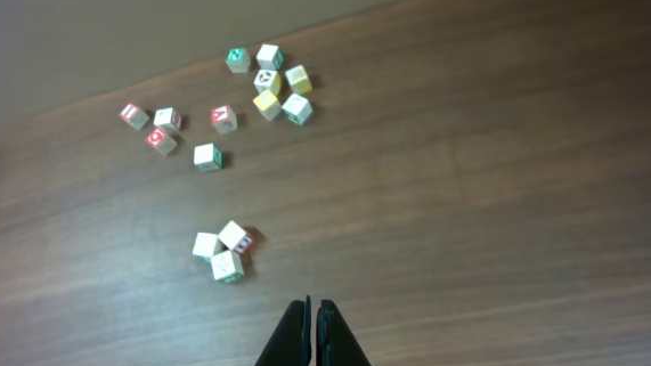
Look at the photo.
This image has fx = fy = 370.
What's the camera's distance to the surface at (x=17, y=112)? I need it in inches. Leave out the unit.
Answer:
28.4
depth of the table at (x=236, y=91)
I need it in inches. Leave out the unit.
Answer:
24.7
How far is the table at (x=236, y=91) away from the surface at (x=34, y=286)? I need it in inches. Leave out the unit.
Answer:
17.4
Roughly how far is the surface at (x=350, y=9) from the surface at (x=181, y=0) in the actual scene? I need it in inches. Leave out the unit.
Answer:
10.9
Estimate the camera's range to the surface at (x=25, y=37). I need it in inches. Leave out the unit.
Answer:
22.7
How far away does the surface at (x=320, y=184) sit from the point where this was shot? I need it in inches. Leave out the unit.
Answer:
20.4
